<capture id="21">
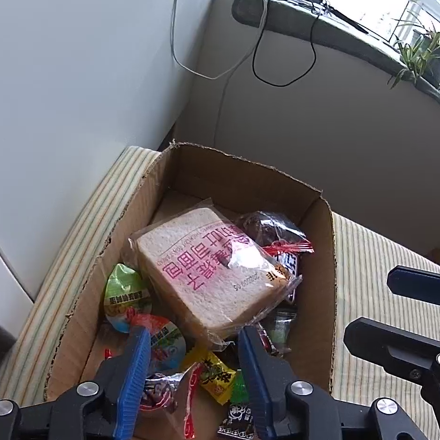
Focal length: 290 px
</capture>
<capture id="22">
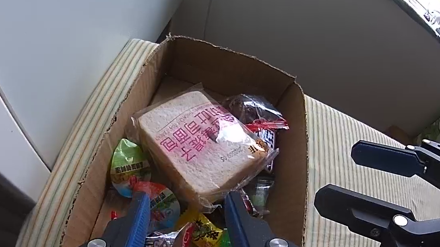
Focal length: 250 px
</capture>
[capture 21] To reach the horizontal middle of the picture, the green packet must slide right.
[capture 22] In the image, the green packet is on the left.
